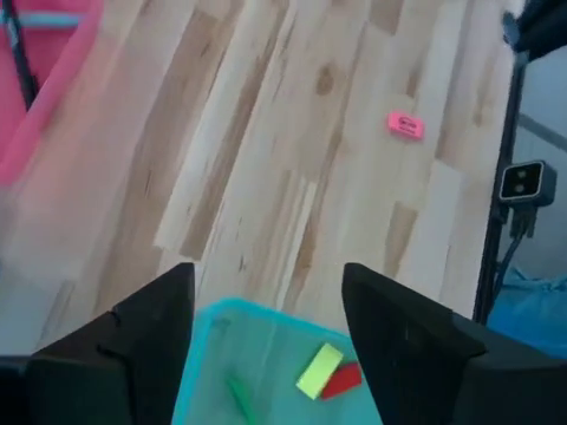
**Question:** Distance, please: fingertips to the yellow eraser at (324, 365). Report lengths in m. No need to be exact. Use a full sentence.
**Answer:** The yellow eraser at (324, 365) is located 0.28 m from the end effector's fingertips.

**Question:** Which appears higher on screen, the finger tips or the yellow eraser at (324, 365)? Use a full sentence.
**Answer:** In the 2D image, the finger tips appear higher than the yellow eraser at (324, 365).

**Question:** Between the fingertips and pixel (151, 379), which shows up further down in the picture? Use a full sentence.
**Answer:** Pixel (151, 379) is further down in the picture.

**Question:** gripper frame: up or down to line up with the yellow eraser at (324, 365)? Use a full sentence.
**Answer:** In gripper coordinates, pointing straight at the yellow eraser at (324, 365) requires the gripper to move down.

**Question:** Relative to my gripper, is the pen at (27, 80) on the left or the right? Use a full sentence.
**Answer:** With the gripper as reference, the pen at (27, 80) sits to the left.

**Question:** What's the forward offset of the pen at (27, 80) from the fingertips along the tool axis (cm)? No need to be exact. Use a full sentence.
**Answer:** Only counting the approach direction, the pen at (27, 80) is forward of the fingertip plane by 22 cm.

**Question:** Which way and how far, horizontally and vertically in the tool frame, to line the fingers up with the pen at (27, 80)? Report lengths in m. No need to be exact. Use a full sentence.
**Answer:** To center the pen at (27, 80) on the tool axis, the gripper moves 0.18 m to the left and 0.05 m up.

